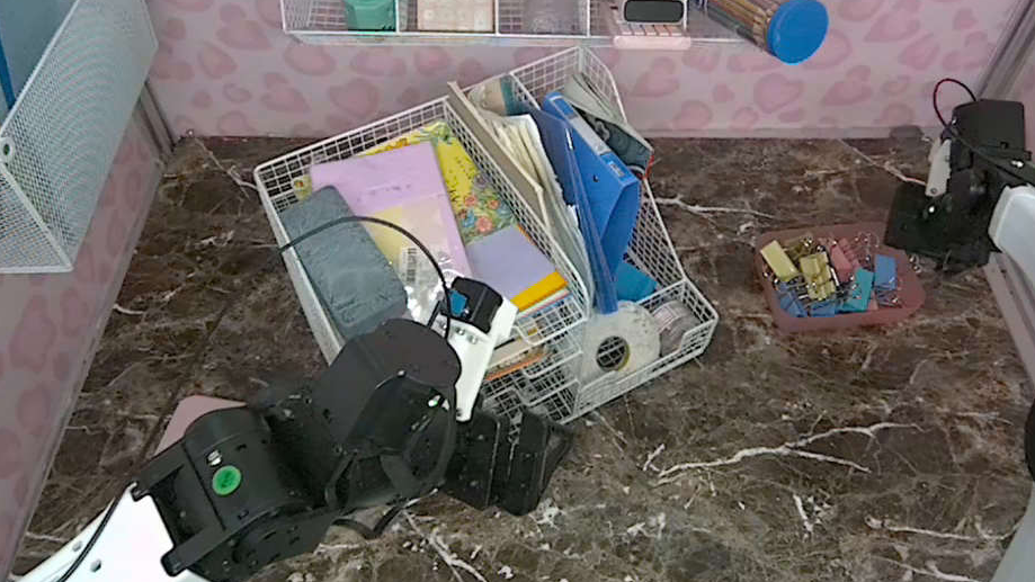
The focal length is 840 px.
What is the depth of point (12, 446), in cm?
92.0
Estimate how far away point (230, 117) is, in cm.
124.2
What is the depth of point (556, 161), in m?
0.851
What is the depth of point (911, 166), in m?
1.198
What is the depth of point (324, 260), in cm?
78.6
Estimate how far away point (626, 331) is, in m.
0.942
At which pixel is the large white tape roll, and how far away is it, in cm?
(640, 333), 94.9 cm
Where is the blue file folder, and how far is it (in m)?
(600, 191), 0.895 m
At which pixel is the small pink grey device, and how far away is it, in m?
(647, 10), 0.908 m
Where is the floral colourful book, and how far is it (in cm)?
(475, 205), 88.1 cm
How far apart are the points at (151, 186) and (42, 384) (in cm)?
34.4
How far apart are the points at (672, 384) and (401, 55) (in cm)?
57.1
